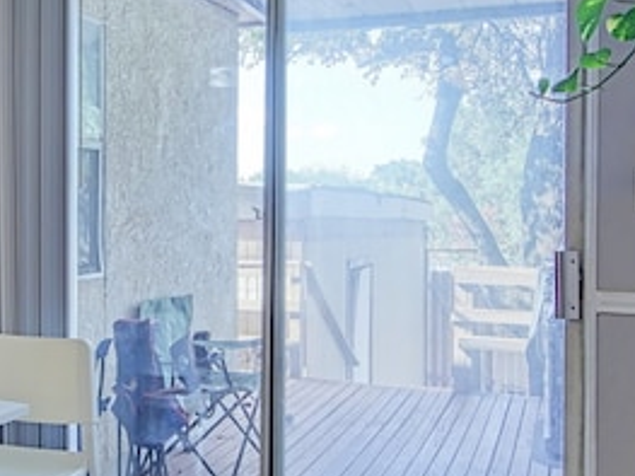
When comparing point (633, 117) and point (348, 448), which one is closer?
point (633, 117)

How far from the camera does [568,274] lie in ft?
7.57

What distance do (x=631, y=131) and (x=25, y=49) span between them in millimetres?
1891

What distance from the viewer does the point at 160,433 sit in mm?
2784

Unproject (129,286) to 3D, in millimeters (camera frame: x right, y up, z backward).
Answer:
(-663, -170, -2818)

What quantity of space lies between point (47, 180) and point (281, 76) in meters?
0.86

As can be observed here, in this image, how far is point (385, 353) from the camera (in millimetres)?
2557

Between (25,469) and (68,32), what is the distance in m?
1.43

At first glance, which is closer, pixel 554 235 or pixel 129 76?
pixel 554 235

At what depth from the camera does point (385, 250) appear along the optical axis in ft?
8.41

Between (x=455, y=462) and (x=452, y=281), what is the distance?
55 centimetres

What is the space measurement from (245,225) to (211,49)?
595 millimetres

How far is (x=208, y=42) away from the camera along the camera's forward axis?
2.72 metres

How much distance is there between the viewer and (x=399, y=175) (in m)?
2.54

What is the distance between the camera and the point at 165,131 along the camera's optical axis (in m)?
2.79

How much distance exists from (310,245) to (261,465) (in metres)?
0.73

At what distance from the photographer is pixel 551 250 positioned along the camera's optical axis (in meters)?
2.42

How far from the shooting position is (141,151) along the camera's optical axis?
9.22 ft

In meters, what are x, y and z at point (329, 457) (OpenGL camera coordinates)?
(0.03, -0.70, -2.62)

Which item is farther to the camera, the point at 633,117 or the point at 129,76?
the point at 129,76

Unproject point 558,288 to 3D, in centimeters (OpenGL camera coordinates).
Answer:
(64, -14, -233)
